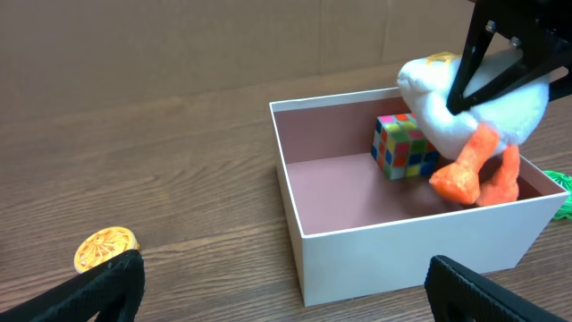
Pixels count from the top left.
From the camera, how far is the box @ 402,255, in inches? 8.0 inches
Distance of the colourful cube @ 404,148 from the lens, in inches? 12.6 inches
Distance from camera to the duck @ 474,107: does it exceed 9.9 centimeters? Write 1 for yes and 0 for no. 1
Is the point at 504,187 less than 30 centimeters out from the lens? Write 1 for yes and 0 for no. 1
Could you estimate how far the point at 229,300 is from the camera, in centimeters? 24.2 centimeters
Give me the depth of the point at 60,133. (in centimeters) 48.0 centimeters
